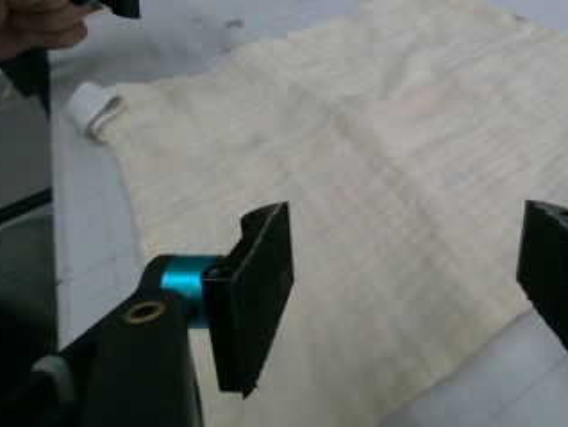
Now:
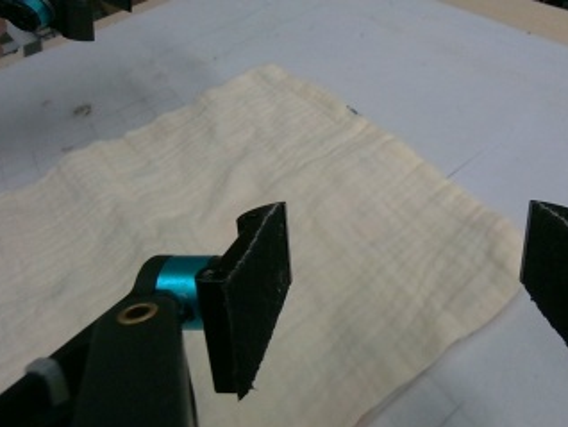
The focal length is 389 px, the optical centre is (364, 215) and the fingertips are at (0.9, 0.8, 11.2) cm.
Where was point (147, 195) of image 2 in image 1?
[320, 79]
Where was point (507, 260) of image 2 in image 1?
out of view
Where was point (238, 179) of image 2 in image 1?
[414, 66]
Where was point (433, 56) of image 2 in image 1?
out of view
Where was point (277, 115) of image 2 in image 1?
[436, 23]
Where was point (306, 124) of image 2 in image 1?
[469, 29]
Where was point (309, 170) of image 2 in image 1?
[489, 58]
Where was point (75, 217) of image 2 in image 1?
[253, 95]
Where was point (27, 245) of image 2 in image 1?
[215, 113]
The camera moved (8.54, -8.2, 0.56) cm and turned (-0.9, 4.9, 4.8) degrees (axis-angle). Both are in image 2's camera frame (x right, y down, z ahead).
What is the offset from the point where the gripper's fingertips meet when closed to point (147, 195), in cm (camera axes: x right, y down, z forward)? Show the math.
Match in image 1: (320, 79)
Lens distortion: small
With the camera's turn undone = (320, 79) rotated by (0.9, -4.9, -4.8) degrees = (274, 76)
Parallax in x = 274 - 147 = 127 px
Pixels from centre = 274 - 364 = -90 px
Depth = (focal length · move right - pixels from centre · move ahead) / parallax = (389 · 8.54 - (-90) · 0.56) / 127 = (3322.06 - (-50.4)) / 127 = 3372.46 / 127 = 26.6 cm
Right of the camera = (x - centre x) · depth / focal length = (147 - 364) · 26.6 / 389 = -14.8 cm
Down from the camera = (y - centre y) · depth / focal length = (195 - 215) · 26.6 / 389 = -1.4 cm
From the fingertips = (right, down, depth) - fingertips = (-14.8, -1.4, 26.6) - (0.9, 0.8, 11.2) = (-15.7, -2.2, 15.4) cm
Would closing now pinch that exact spot? no
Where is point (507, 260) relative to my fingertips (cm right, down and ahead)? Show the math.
Match in image 1: out of view, so can't triangulate
Estimated depth ≈ 19.6 cm
Right of the camera = (x - centre x) · depth / focal length = (507 - 364) · 19.6 / 389 = 7.2 cm
Down from the camera = (y - centre y) · depth / focal length = (260 - 215) · 19.6 / 389 = 2.3 cm
From the fingertips = (right, down, depth) - fingertips = (7.2, 2.3, 19.6) - (0.9, 0.8, 11.2) = (6.3, 1.5, 8.4) cm
Would closing now pinch that exact spot? no
